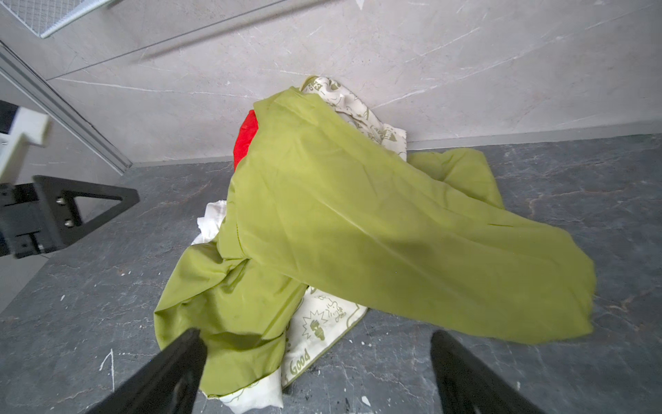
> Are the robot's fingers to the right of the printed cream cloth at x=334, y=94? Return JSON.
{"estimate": false}
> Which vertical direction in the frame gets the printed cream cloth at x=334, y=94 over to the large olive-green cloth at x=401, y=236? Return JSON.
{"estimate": "down"}
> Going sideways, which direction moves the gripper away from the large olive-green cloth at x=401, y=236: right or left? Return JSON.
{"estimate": "left"}
